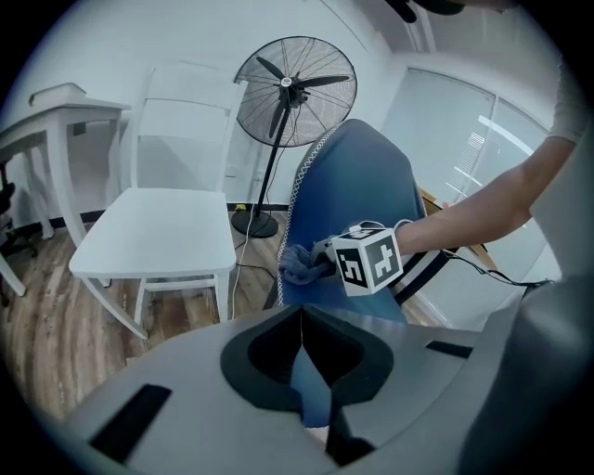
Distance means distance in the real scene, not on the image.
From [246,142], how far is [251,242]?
29.93 inches

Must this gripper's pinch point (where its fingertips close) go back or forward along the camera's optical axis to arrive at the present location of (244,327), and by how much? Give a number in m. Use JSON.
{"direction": "back", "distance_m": 0.042}

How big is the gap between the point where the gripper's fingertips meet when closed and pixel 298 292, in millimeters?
189

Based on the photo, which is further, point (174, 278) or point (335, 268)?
point (174, 278)

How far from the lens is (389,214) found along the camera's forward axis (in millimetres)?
358

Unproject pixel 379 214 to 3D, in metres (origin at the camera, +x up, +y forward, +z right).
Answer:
(0.058, 0.353, 0.226)

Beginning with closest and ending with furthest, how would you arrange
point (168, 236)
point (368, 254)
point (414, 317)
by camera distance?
1. point (368, 254)
2. point (168, 236)
3. point (414, 317)

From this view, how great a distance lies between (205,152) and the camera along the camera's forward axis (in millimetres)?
771

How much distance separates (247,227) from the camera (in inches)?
40.51

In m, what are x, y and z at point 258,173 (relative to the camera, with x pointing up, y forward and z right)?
(0.530, 1.118, -0.333)

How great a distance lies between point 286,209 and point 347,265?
1445 mm

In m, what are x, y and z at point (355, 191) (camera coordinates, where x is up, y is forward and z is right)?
(0.106, 0.312, 0.140)

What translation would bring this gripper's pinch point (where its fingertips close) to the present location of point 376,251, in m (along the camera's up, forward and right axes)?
(0.034, 0.045, 0.087)

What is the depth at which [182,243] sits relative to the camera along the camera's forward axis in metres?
0.26

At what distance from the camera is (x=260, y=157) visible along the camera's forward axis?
1.04m

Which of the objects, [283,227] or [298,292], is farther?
[283,227]

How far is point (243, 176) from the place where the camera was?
1.07 m

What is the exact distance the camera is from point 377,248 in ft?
0.51

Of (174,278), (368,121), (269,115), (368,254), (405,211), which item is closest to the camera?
(368,254)

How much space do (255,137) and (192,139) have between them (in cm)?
50.6

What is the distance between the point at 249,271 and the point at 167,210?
0.54 m

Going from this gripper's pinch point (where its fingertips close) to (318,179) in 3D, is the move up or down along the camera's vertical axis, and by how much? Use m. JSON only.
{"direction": "up", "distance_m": 0.167}

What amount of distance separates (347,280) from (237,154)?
1142 millimetres

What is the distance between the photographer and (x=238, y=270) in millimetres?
747

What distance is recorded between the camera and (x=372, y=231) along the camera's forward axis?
177 millimetres

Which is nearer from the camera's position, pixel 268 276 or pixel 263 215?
pixel 268 276

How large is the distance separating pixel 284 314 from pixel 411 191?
49.8 centimetres
